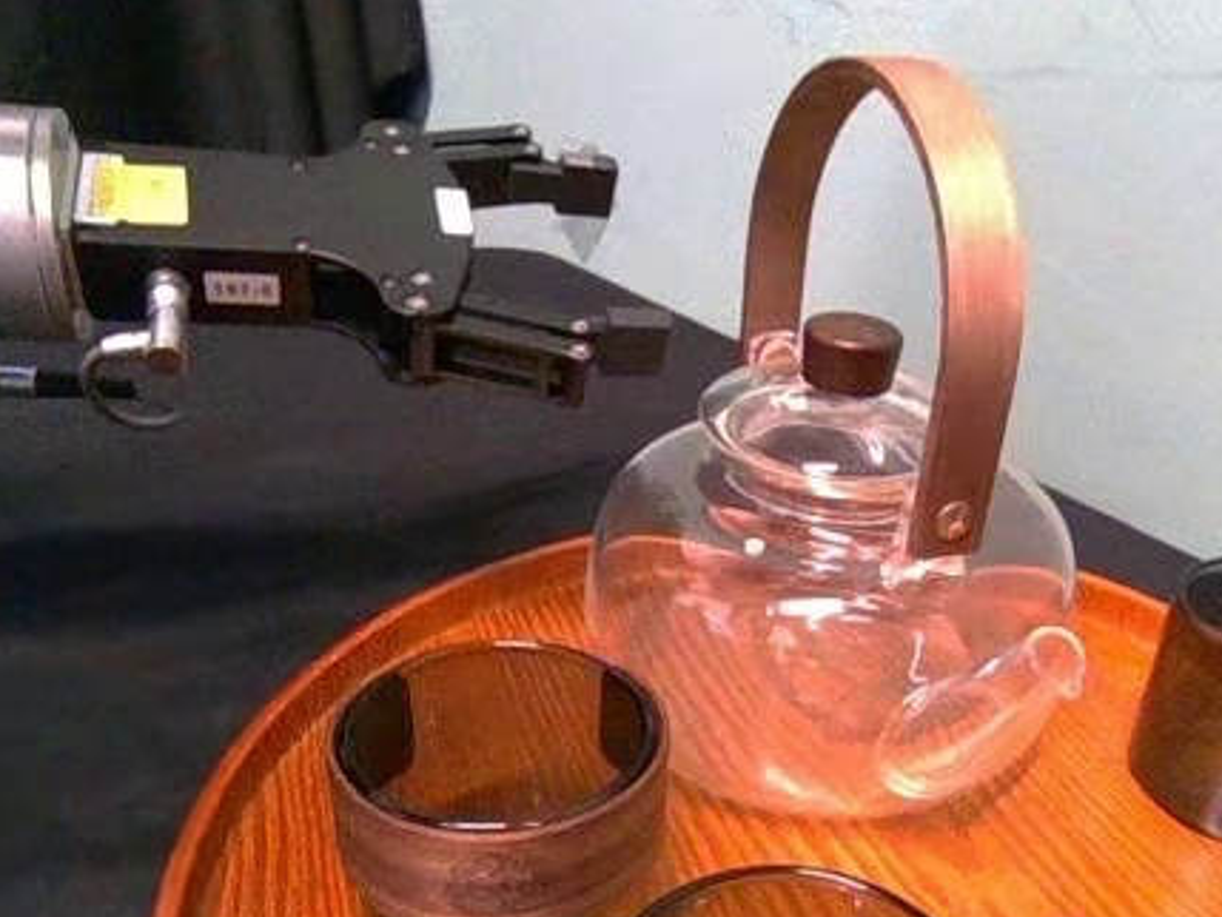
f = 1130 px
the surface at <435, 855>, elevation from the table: 2.2 in
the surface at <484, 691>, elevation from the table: 1.9 in
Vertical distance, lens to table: 8.2 in
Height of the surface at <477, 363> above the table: 4.1 in
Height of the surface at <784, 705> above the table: 1.8 in
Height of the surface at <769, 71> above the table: 5.9 in
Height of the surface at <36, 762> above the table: 0.0 in
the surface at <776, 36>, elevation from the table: 6.6 in
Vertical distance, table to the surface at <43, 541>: 0.0 in
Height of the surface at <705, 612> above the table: 2.4 in
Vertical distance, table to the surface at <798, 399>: 4.1 in
